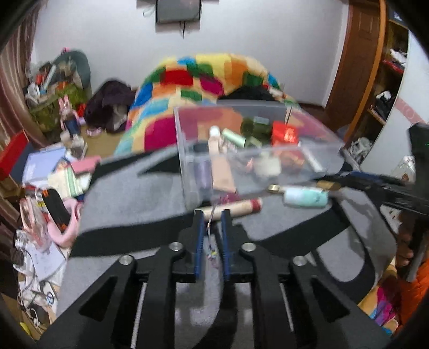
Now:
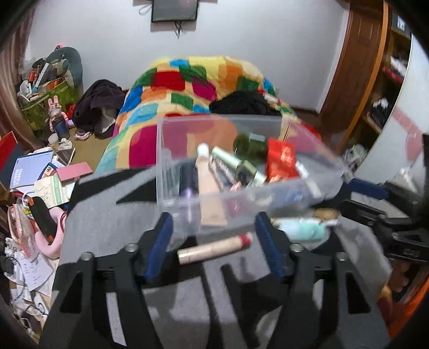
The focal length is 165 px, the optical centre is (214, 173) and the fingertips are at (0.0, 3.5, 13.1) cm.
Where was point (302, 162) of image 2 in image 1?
[305, 142]
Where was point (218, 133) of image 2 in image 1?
[226, 120]
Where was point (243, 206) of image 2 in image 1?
[250, 171]
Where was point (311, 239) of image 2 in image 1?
[314, 204]
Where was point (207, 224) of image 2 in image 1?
[219, 187]
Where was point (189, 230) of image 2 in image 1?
[204, 196]
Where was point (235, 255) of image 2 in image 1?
[246, 217]
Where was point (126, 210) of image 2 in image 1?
[147, 180]
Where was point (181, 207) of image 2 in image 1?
[196, 168]
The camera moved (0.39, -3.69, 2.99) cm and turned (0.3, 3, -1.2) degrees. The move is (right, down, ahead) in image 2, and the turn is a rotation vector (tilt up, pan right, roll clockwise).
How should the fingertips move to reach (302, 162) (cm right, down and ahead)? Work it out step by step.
In image 1: (305, 142)
Lens distortion: too large to triangulate
Estimated depth ≈ 28.3 cm
Right of the camera ≈ 16.8 cm
Down from the camera ≈ -2.1 cm
Offset = (right, down, depth) - fingertips = (16.8, -2.1, 28.3) - (0.0, 3.5, 13.1) = (16.8, -5.6, 15.2) cm
Between the fingers? no
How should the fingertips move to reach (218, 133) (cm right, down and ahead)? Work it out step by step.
In image 1: (226, 120)
Lens distortion: too large to triangulate
Estimated depth ≈ 27.2 cm
Right of the camera ≈ 0.6 cm
Down from the camera ≈ -6.8 cm
Offset = (right, down, depth) - fingertips = (0.6, -6.8, 27.2) - (0.0, 3.5, 13.1) = (0.6, -10.3, 14.1) cm
Between the fingers? no
